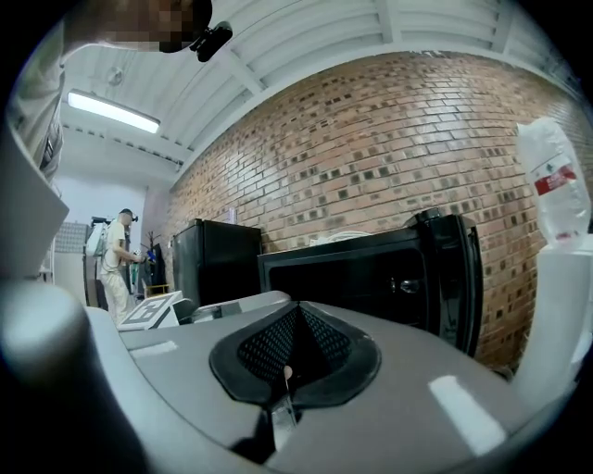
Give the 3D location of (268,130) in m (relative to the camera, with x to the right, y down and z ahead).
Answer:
(-0.228, -0.809, 0.923)

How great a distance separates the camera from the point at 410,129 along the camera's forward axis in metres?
0.49

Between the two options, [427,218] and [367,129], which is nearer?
[427,218]

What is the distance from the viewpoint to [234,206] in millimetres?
998

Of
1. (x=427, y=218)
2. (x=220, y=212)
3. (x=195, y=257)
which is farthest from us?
(x=220, y=212)

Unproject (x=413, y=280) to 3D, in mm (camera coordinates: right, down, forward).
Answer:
(211, 84, 205)

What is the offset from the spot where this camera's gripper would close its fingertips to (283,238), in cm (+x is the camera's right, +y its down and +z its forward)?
(-7.5, -3.0, 66.6)

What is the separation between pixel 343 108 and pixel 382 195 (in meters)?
0.61

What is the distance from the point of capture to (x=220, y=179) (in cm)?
115.0

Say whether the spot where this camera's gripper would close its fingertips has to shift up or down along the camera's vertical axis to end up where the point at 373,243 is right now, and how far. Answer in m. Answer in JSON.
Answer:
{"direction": "up", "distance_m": 0.037}

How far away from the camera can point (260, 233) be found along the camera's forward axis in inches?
32.28

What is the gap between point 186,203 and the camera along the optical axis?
150.5 centimetres

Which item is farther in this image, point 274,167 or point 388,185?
point 274,167

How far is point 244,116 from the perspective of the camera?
112.5cm

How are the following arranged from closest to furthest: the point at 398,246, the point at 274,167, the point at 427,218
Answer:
the point at 427,218, the point at 398,246, the point at 274,167

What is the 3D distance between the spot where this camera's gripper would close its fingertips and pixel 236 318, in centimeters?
4.5

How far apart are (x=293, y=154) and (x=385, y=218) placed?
2.097 feet

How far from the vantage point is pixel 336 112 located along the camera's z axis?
0.68m

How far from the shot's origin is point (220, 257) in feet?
1.84

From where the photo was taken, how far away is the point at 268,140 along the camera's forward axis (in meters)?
0.91

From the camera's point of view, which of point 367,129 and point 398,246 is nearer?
point 398,246

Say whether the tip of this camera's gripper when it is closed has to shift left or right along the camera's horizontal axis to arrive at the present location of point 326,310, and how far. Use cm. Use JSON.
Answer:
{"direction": "right", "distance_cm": 2.7}

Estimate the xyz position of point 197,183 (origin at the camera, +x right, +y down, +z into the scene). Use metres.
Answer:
(-1.184, -0.600, 1.397)

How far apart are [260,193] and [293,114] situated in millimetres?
636

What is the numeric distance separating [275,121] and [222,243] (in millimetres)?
974

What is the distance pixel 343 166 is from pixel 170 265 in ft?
8.38

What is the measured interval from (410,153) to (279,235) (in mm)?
802
